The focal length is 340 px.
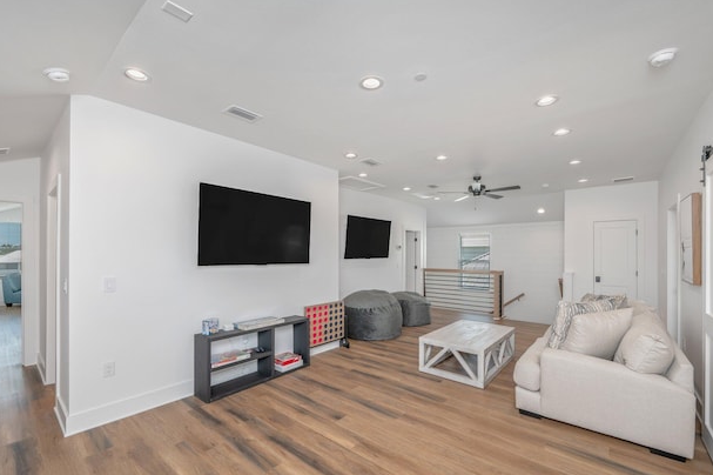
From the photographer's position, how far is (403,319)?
6.81 metres

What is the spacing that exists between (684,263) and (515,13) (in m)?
3.16

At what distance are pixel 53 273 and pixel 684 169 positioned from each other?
6839 mm

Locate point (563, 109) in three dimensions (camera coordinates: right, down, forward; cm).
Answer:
(181, -111, 302)

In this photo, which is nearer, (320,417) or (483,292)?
(320,417)

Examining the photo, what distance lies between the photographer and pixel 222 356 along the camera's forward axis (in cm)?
365

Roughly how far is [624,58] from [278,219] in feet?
11.3

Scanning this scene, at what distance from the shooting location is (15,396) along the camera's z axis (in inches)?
131

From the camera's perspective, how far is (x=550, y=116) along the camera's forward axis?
318 centimetres

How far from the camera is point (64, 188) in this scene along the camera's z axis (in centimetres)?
294

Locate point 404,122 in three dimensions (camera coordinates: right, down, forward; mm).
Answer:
(464, -1109, 3318)

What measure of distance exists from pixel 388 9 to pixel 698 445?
3742 mm

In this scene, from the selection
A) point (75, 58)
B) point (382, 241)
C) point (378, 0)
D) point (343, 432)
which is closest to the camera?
point (378, 0)

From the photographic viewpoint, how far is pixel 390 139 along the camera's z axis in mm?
3811

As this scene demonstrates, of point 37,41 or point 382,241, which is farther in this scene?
point 382,241

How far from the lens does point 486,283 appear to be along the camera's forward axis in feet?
30.1

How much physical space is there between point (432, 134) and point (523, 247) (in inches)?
258

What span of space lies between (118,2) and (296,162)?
3.00 m

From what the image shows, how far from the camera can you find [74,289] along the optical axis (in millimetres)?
2738

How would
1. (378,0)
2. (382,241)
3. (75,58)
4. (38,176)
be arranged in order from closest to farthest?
(378,0) → (75,58) → (38,176) → (382,241)

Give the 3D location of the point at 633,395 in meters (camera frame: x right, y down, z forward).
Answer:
(2.00, 1.14, 2.52)

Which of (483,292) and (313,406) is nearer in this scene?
(313,406)

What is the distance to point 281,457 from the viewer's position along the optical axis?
2.41 m
